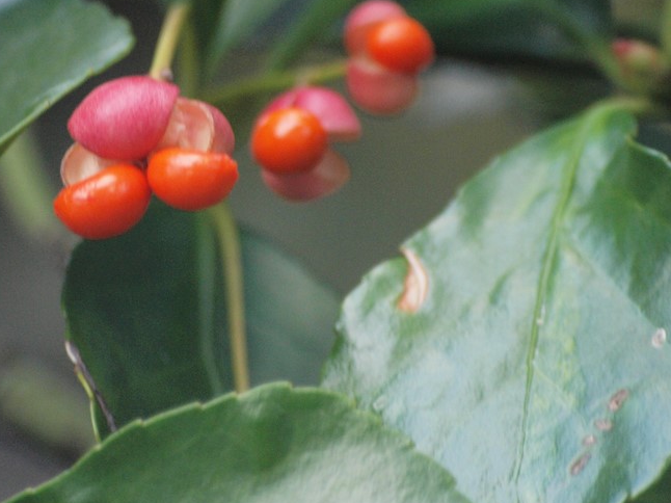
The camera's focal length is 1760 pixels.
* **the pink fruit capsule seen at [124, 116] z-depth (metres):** 0.136
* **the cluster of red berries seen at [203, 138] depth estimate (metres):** 0.139
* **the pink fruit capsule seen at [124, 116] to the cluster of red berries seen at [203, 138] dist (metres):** 0.007
